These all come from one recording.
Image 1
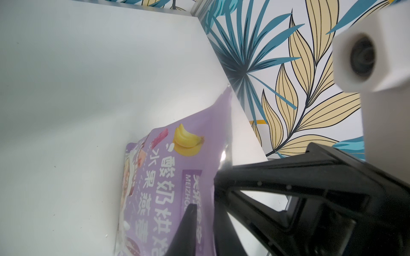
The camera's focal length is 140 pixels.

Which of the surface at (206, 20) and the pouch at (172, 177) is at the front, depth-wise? The pouch at (172, 177)
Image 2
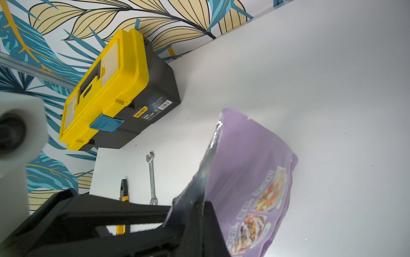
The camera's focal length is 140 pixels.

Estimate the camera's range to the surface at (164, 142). 43.4 cm
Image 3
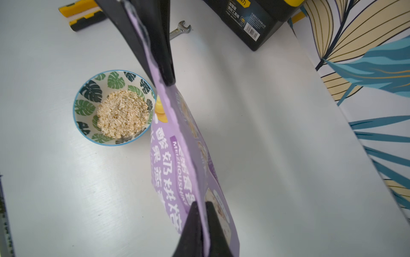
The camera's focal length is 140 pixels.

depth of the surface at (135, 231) 24.2 cm
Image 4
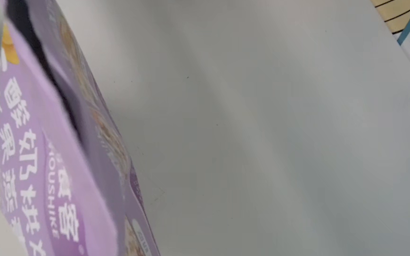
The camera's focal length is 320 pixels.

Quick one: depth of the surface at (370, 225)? 39.1 cm
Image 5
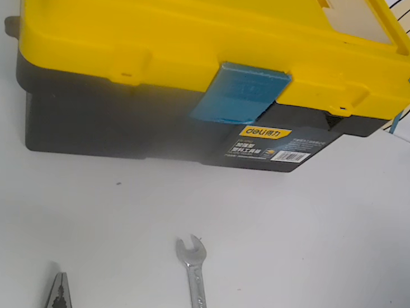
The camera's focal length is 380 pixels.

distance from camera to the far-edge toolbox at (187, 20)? 26.5 cm
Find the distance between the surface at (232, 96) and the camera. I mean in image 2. 34.4 cm
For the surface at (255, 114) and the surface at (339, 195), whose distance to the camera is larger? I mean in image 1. The surface at (255, 114)
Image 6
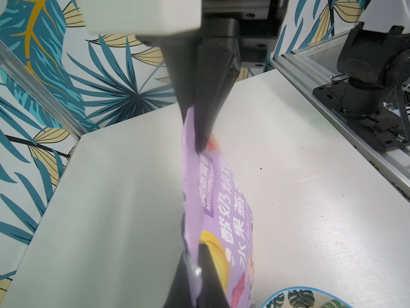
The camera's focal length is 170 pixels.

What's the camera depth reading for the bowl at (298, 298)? 19.3 cm
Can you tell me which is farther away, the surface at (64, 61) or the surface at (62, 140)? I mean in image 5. The surface at (62, 140)
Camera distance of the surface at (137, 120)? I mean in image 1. 29.4 cm
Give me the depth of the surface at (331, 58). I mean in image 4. 43.0 cm
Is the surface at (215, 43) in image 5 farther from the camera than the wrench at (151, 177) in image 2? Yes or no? No
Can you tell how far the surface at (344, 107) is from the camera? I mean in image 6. 36.6 cm
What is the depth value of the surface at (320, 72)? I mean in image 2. 25.7 cm
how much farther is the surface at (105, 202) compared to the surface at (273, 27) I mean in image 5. 5.2 cm
